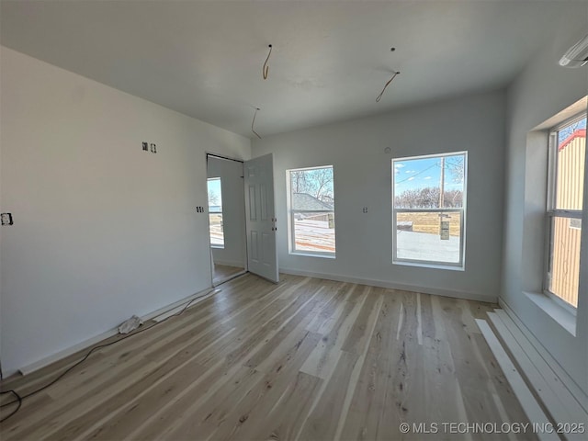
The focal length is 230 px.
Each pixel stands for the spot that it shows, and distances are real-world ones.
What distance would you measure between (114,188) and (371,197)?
330 cm

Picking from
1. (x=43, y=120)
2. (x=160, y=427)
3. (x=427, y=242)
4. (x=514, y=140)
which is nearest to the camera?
(x=160, y=427)

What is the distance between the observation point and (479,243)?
2908 millimetres

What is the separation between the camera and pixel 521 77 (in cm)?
229

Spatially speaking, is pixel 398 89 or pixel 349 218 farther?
pixel 349 218

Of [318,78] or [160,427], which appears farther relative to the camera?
[318,78]

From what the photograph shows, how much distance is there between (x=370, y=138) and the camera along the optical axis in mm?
3441

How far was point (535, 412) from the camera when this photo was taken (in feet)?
4.51

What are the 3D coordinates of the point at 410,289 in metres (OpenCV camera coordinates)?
(1.71, 1.02, 3.33)

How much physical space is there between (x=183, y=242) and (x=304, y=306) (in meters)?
1.89

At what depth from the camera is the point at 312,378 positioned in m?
1.71

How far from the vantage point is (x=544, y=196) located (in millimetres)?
2129

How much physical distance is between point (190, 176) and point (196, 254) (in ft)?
3.72

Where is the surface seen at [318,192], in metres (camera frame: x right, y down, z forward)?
(0.44, -0.50, 4.06)

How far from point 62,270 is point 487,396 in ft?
11.5

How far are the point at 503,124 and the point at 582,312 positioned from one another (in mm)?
2278

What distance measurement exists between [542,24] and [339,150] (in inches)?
91.1

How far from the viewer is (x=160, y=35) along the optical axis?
1.68m

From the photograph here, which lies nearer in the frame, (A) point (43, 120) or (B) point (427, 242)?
(A) point (43, 120)

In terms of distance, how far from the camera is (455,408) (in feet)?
4.71

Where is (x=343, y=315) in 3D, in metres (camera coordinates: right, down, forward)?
(0.58, 1.12, 2.67)

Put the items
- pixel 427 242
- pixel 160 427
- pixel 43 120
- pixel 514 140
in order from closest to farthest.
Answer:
1. pixel 160 427
2. pixel 43 120
3. pixel 514 140
4. pixel 427 242

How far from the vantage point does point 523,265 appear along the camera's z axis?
7.31ft
